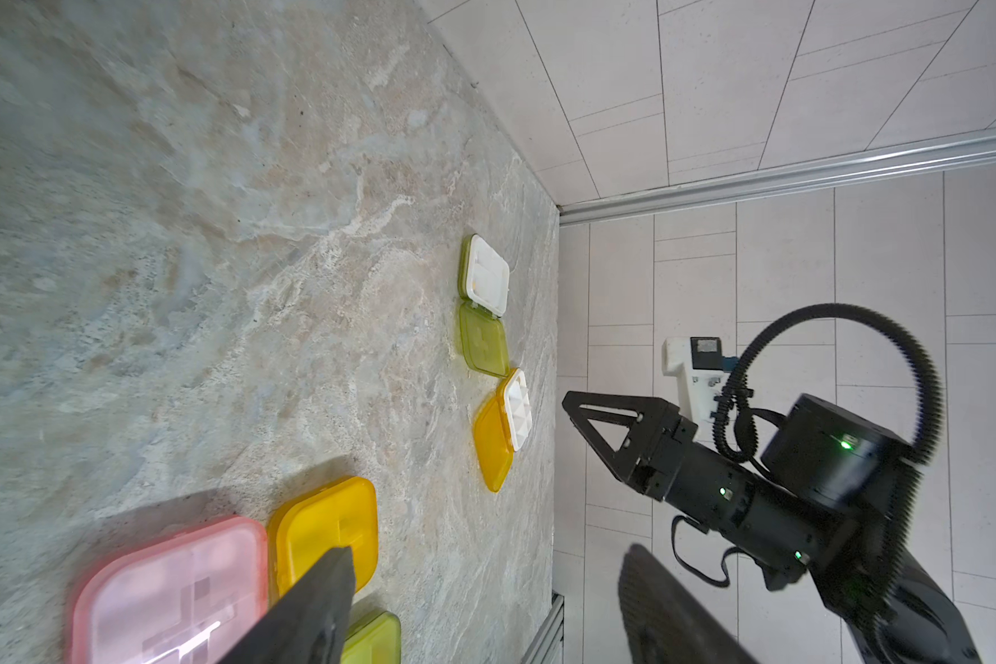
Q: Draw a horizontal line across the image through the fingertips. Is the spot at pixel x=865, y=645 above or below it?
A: The spot at pixel x=865, y=645 appears below the fingertips in the image.
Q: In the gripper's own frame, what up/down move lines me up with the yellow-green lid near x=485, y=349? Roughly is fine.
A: Move the gripper 11 cm down.
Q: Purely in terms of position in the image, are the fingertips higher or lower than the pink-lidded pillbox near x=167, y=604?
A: In the image, the fingertips appear higher than the pink-lidded pillbox near x=167, y=604.
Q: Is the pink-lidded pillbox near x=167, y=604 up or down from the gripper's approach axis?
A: Shift down.
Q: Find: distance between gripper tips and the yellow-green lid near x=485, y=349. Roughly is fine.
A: Close to 34 cm.
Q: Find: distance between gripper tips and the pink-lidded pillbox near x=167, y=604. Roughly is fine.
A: Close to 17 cm.
